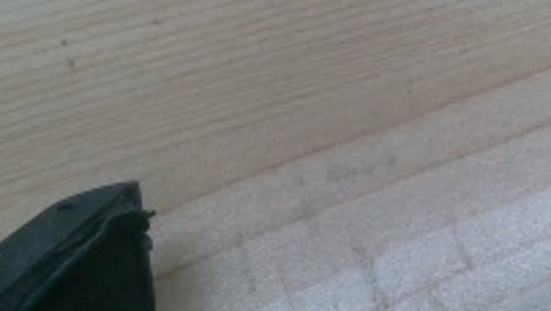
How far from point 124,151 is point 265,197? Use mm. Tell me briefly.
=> The distance of point 265,197 from point 124,151 is about 30 mm.
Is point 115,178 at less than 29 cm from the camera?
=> Yes
